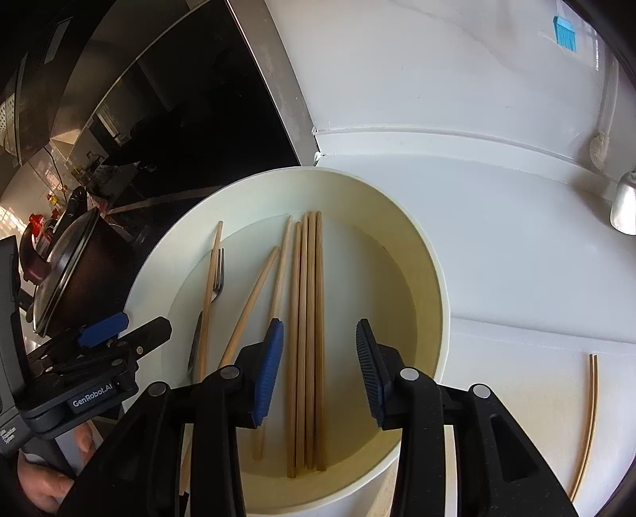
greater camera distance (point <474, 200>, point <452, 356>) = point <474, 200>
point <388, 172> distance from viewpoint = 30 cm
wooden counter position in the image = no wooden counter in this image
the white counter at <496, 247> observed depth = 20 cm
